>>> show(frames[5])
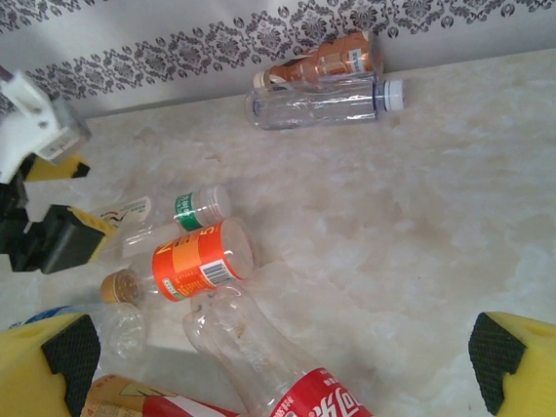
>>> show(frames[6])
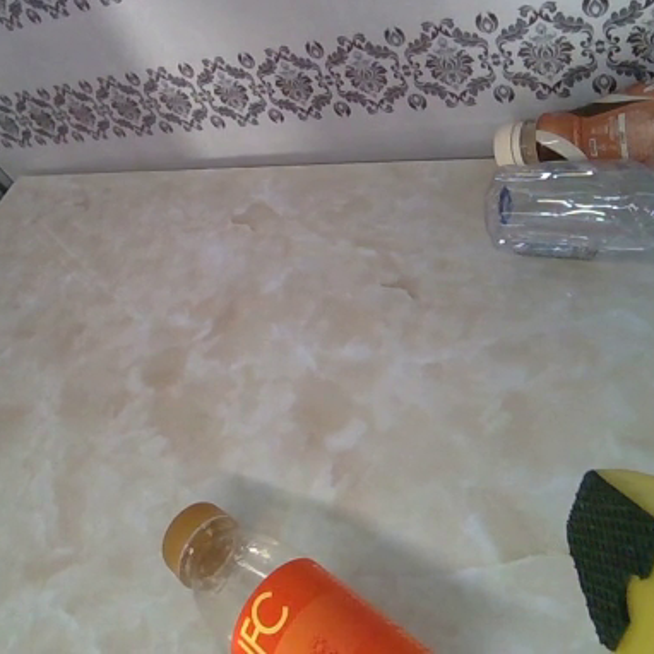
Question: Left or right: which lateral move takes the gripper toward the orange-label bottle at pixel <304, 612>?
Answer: right

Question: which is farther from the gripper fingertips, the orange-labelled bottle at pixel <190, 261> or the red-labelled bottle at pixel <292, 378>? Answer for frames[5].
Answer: the orange-labelled bottle

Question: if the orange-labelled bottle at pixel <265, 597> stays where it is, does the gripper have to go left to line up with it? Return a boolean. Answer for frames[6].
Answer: false

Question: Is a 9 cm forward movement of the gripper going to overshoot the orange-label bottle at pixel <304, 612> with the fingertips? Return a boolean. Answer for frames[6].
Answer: false

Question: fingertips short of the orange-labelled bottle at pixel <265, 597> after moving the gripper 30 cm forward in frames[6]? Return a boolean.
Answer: false

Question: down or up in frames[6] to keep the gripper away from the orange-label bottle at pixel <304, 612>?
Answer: up

